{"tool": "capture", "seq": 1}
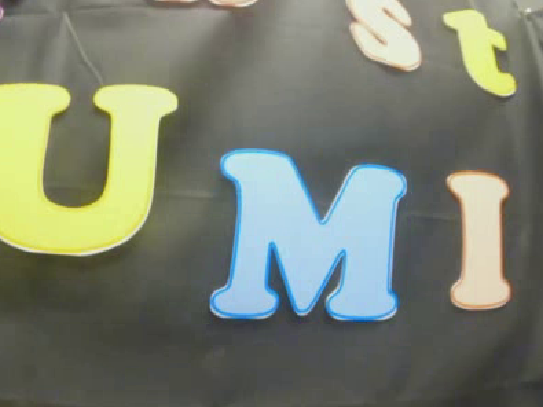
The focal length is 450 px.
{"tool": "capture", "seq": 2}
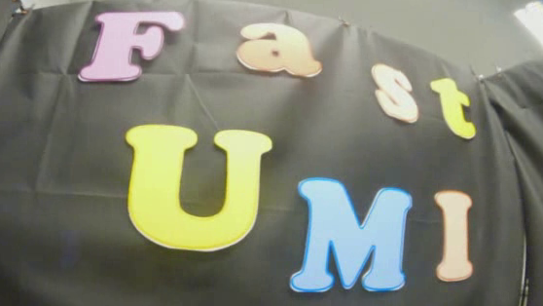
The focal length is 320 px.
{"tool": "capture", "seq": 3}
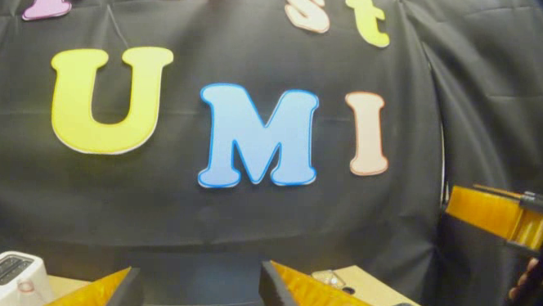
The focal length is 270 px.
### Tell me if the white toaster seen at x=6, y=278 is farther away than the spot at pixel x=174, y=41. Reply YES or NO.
NO

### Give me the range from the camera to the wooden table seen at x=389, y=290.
Approximately 0.675 m

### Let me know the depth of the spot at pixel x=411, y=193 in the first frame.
Approximately 0.854 m

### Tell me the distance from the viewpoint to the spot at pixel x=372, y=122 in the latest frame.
Approximately 0.893 m

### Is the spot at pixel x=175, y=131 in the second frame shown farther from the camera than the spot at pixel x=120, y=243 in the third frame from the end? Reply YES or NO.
YES

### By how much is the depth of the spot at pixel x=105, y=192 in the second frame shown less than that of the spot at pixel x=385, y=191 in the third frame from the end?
0.171 m

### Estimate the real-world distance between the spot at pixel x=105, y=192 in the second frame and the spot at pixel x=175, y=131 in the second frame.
Approximately 0.251 m

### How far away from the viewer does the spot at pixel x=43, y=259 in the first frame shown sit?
Approximately 0.634 m

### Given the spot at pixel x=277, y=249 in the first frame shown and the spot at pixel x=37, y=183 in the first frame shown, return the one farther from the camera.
The spot at pixel x=277, y=249 in the first frame shown

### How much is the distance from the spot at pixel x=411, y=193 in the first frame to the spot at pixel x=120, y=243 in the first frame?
Approximately 0.566 m

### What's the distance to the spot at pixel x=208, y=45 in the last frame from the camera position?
Approximately 0.689 m

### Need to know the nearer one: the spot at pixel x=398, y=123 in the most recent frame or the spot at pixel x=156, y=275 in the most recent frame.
The spot at pixel x=156, y=275 in the most recent frame

